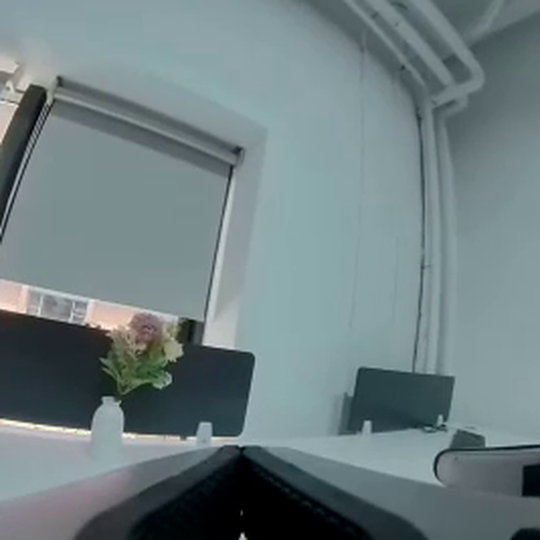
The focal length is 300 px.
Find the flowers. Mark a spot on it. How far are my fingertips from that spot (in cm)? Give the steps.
Where the fingertips would meet: at (258, 442), depth ≈ 11.0 cm
Flowers: at (138, 356), depth ≈ 54.8 cm
Ahead = object depth - fingertip depth = 54.8 - 11.0 = 43.8 cm
Right of the fingertips ≈ -19.2 cm
Down from the fingertips ≈ 4.9 cm
Straight-line distance = √(ahead² + right² + down²) = √(43.8² + (-19.2)² + 4.9²) = 48.1 cm
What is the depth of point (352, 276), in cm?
115.6
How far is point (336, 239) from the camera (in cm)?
111.6
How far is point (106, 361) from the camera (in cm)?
54.1
